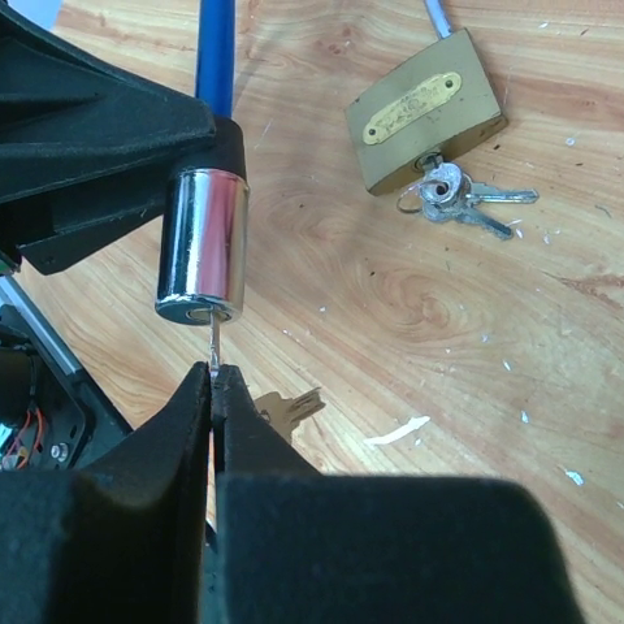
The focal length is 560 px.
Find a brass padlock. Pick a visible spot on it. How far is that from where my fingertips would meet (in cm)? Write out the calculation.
Where the fingertips would meet: pixel (217, 382), depth ≈ 14.9 cm
Brass padlock: pixel (427, 113), depth ≈ 24.8 cm
Ahead = object depth - fingertip depth = 24.8 - 14.9 = 9.9 cm
Right of the fingertips ≈ 8.9 cm
Down from the fingertips ≈ -10.6 cm
Straight-line distance = √(ahead² + right² + down²) = √(9.9² + 8.9² + (-10.6)²) = 17.0 cm
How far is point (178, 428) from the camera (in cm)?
10.0
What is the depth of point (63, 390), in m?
0.43
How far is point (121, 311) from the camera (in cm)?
41.4
